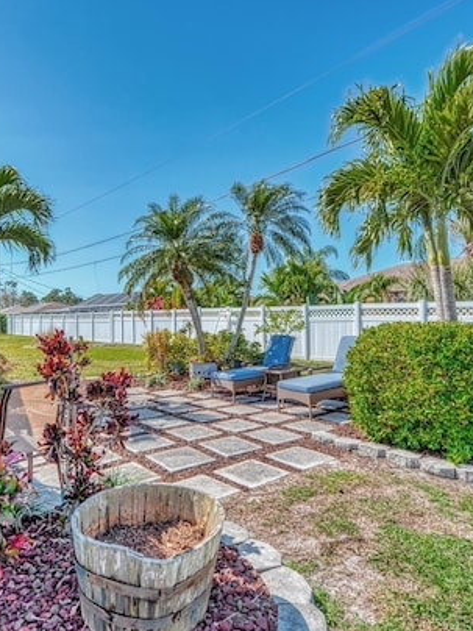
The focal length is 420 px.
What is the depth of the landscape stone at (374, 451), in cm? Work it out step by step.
Edge pixels: (357, 448), (386, 452)
Real size ≈ 33.2 cm
Size in the image = √((386 − 357)² + (452 − 448)²) = 29 px
Depth = focal length × real size ÷ size in the image = 420 × 33.2 ÷ 29 = 480.8 cm
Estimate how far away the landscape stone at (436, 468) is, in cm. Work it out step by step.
Edge pixels: (420, 464), (457, 472)
Real size ≈ 38.2 cm
Size in the image = √((457 − 420)² + (472 − 464)²) = 38 px
Depth = focal length × real size ÷ size in the image = 420 × 38.2 ÷ 38 = 422.2 cm
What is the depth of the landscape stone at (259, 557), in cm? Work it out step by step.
Edge pixels: (246, 540), (274, 568)
Real size ≈ 23.5 cm
Size in the image = √((274 − 246)² + (568 − 540)²) = 40 px
Depth = focal length × real size ÷ size in the image = 420 × 23.5 ÷ 40 = 246.8 cm
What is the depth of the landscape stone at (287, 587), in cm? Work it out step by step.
Edge pixels: (260, 573), (313, 594)
Real size ≈ 30.0 cm
Size in the image = √((313 − 260)² + (594 − 573)²) = 57 px
Depth = focal length × real size ÷ size in the image = 420 × 30.0 ÷ 57 = 221.1 cm
